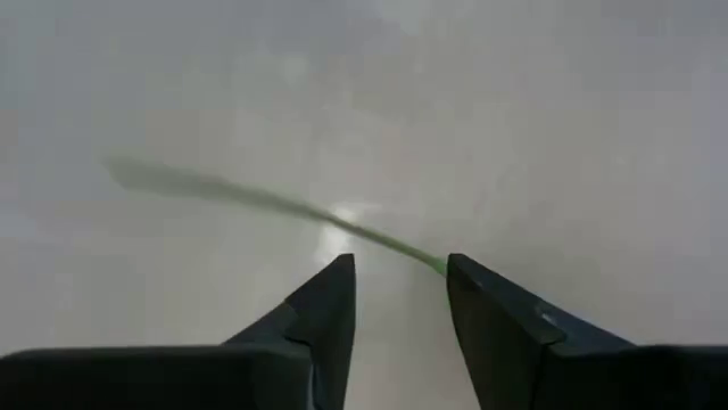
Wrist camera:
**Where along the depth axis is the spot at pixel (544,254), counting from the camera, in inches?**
The spot at pixel (544,254) sits about 7.0 inches away.

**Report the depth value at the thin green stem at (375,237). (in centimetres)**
About 18.6 centimetres.

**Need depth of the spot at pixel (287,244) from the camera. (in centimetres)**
Estimated at 18.9 centimetres.

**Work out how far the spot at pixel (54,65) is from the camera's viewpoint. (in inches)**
8.4 inches.

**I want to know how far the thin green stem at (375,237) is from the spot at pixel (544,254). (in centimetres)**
Close to 8.3 centimetres.

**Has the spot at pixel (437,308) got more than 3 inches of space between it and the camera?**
Yep

